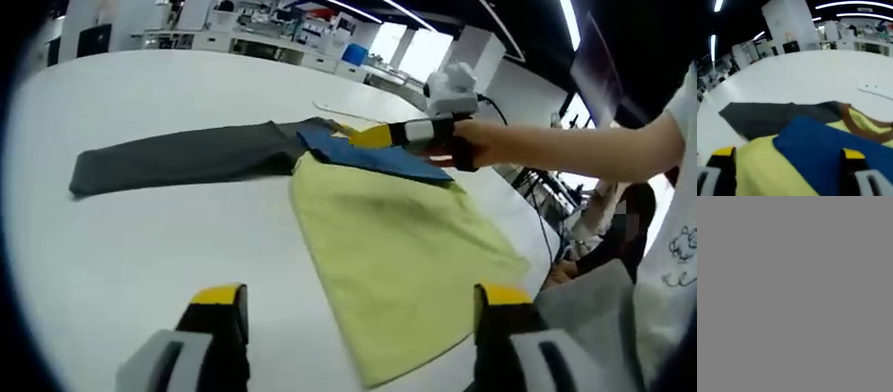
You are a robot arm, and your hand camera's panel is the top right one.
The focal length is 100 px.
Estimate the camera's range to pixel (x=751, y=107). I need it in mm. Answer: 300 millimeters.
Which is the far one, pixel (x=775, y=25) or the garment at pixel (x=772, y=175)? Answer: Pixel (x=775, y=25).
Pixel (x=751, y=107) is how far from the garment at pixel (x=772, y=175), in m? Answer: 0.236 meters.
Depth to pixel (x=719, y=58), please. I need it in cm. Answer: 373.6 centimeters.
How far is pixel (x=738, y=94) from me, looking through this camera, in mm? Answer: 457 millimeters.
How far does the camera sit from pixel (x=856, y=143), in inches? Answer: 4.8 inches.
